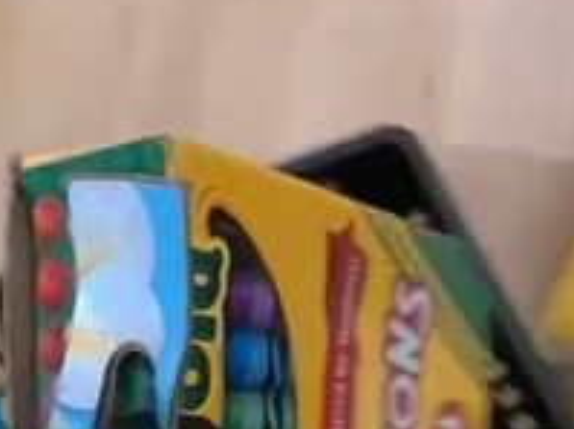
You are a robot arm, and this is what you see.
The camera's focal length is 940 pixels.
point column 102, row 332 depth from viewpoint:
104 millimeters
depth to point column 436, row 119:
315 millimeters
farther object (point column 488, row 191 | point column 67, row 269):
point column 488, row 191
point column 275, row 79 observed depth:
321 millimeters
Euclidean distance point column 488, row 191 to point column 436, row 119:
29 millimeters
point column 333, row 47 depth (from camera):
328 millimeters
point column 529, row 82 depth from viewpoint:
322 millimeters
